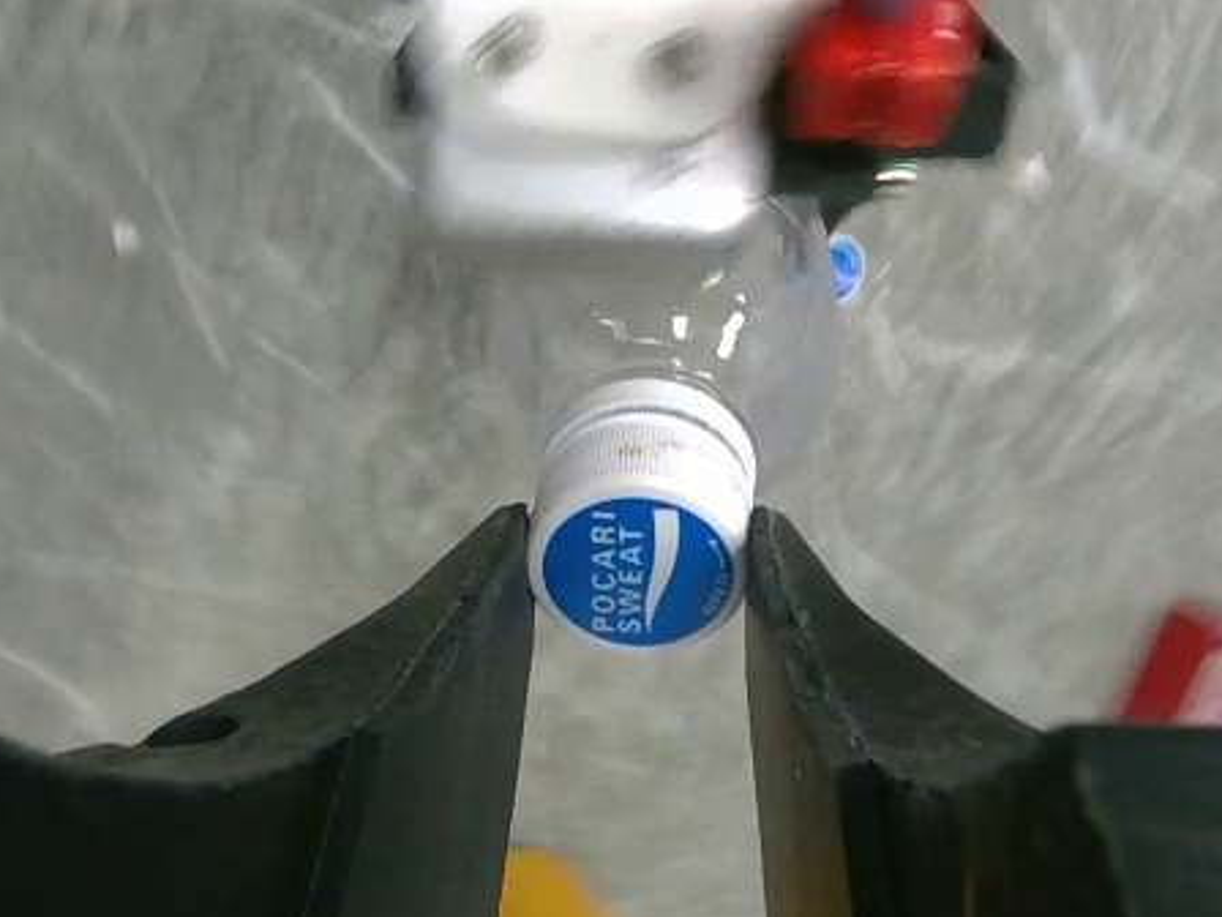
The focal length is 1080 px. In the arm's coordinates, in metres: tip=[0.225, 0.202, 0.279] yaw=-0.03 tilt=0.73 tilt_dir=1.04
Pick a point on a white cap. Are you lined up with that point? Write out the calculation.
White cap: pixel (650, 462)
Where the gripper would land if it went straight down: (636, 536)
Gap right in the image ≈ -0.001 m
Gap up in the image ≈ 0.014 m
Image right, in the arm's axes = (cos(yaw), sin(yaw)) = (cos(-0.03), sin(-0.03)) = (1.000, -0.030)
Image up, in the arm's axes = (-sin(yaw), cos(yaw)) = (0.030, 1.000)
Move = gap right · image right + gap up · image up = -0.001 · (1.000, -0.030) + 0.014 · (0.030, 1.000) = (-0.001, 0.014) m
New position = tip + move = (0.225, 0.202) + (-0.001, 0.014) = (0.224, 0.216) m
Distance to move = √((-0.001)² + 0.014²) = 0.014 m
Lined up (within 0.02 m)? 0.014 < 0.02, so yes
